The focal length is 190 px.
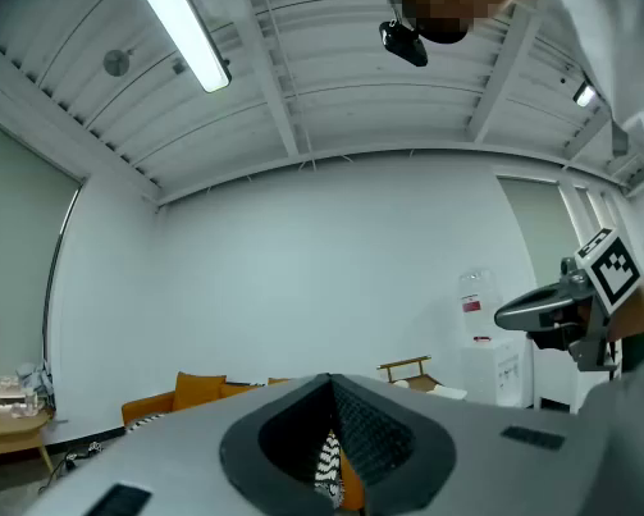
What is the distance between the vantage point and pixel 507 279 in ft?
4.37

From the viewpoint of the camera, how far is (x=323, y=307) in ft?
5.09

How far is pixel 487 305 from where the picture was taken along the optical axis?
960 mm

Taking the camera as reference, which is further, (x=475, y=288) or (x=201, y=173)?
(x=201, y=173)

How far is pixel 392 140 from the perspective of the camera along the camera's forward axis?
1855 millimetres

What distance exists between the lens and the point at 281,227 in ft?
6.28

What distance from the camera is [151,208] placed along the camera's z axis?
2178mm

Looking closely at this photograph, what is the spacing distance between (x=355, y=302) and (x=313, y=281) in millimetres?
407

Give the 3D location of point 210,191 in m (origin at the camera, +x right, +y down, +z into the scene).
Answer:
(-1.479, -0.908, 2.345)

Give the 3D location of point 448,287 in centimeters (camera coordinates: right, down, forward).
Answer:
(105.9, 23.1, 142.2)

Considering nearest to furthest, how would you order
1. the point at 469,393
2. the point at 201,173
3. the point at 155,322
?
1. the point at 469,393
2. the point at 155,322
3. the point at 201,173

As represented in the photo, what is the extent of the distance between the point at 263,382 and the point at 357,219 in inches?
66.16

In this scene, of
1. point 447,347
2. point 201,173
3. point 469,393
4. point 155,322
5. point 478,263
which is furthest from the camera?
point 201,173

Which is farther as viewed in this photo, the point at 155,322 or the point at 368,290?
the point at 155,322

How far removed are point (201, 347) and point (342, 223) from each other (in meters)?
1.82

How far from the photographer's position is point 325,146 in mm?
1958

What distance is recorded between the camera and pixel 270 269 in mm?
1762

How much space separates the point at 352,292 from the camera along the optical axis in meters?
1.56

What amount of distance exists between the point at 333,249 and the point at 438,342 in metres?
1.18

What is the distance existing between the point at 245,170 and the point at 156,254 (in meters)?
1.61

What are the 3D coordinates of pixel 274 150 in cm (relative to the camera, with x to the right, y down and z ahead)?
(-54.4, -124.5, 207.3)

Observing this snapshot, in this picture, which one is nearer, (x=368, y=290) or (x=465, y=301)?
(x=465, y=301)

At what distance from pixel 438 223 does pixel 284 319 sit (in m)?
1.65
